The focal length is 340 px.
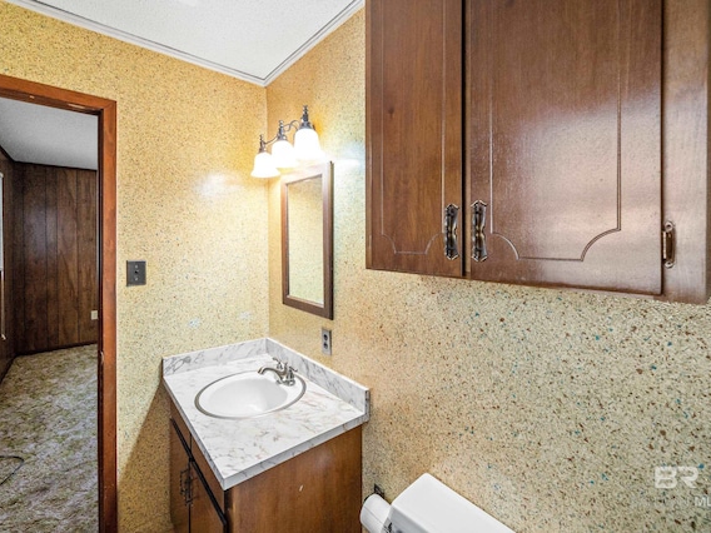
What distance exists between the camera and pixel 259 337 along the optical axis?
207cm

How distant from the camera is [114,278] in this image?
5.24 ft

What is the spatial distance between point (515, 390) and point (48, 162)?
5716 mm

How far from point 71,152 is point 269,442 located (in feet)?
14.6

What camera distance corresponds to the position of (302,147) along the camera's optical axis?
4.91ft

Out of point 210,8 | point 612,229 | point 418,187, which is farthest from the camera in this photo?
point 210,8

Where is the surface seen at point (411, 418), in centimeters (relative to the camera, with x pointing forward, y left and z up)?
(121, -20, -55)

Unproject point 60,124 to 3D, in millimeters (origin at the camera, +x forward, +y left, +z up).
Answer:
(3006, 2621, 1265)

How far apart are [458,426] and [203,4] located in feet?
6.09

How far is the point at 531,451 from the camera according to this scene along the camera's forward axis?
89cm

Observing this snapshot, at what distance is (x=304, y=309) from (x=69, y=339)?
15.7 feet

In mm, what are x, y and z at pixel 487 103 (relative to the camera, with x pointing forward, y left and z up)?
(699, -274, 338)

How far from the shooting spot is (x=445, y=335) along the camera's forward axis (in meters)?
1.10

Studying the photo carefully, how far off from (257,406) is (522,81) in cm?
166

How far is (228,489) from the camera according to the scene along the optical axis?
1034mm

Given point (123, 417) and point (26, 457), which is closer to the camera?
point (123, 417)

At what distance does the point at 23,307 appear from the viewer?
4299 mm

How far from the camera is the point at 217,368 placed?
1.85 metres

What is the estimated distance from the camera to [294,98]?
177 centimetres

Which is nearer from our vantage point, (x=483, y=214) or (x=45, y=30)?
(x=483, y=214)

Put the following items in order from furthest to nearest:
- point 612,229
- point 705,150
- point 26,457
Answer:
point 26,457 → point 612,229 → point 705,150

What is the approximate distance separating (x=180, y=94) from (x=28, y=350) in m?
4.68

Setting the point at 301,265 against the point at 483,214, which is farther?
the point at 301,265
